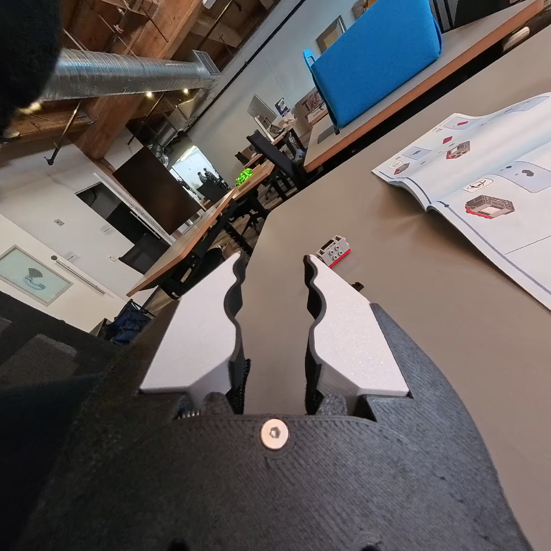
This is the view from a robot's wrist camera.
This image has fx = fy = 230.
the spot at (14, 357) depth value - 45 centimetres
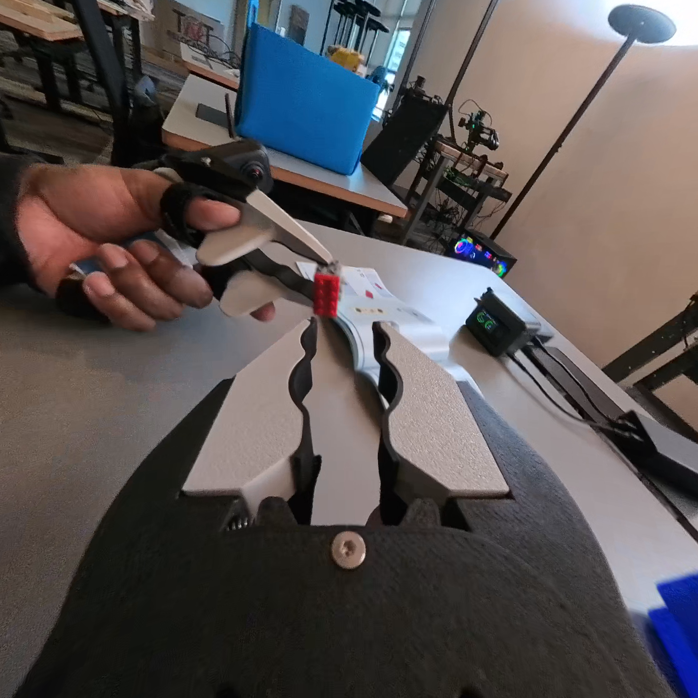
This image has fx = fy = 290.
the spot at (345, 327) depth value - 29 centimetres
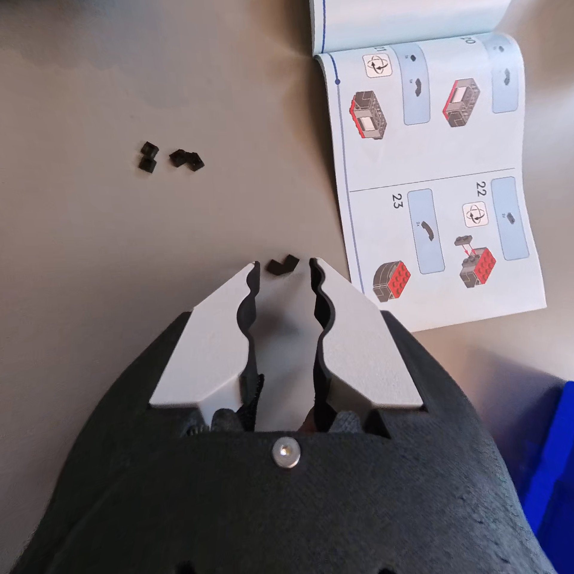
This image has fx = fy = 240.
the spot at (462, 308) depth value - 16 centimetres
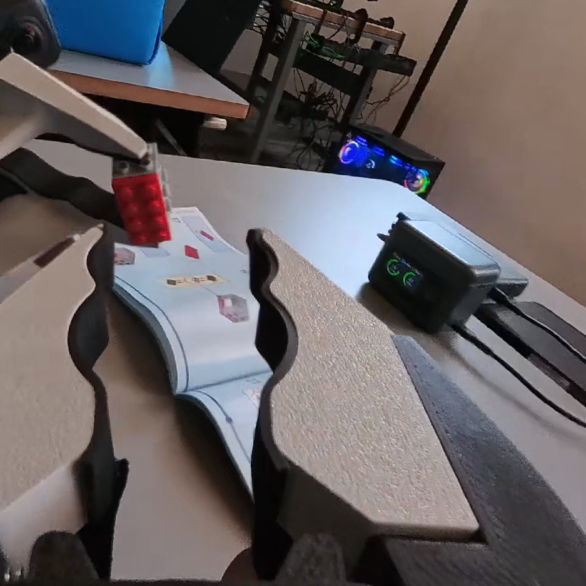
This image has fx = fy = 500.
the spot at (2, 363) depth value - 8 centimetres
